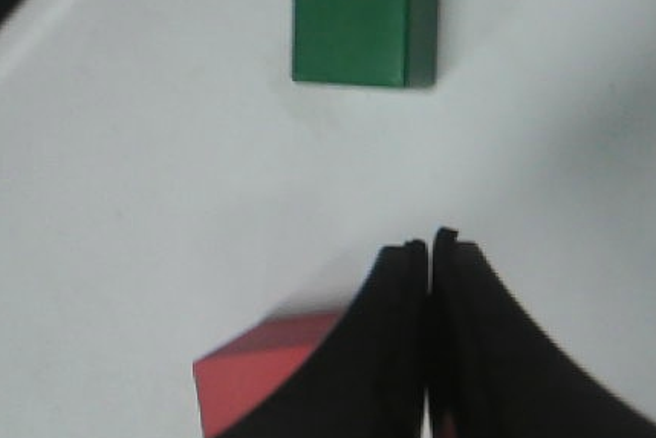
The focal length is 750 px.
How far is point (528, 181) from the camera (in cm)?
32.4
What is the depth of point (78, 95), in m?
0.386
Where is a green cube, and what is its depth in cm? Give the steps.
Pixel: (366, 16)
Endpoints: (295, 20), (437, 24)
Size in pixels = √((437 − 295)² + (24 − 20)²) = 142 px
Actual size ≈ 5.9 cm
Distance from the camera = focal length × actual size ÷ size in pixels = 750 × 5.9 ÷ 142 = 31.2 cm
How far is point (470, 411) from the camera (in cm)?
7.5
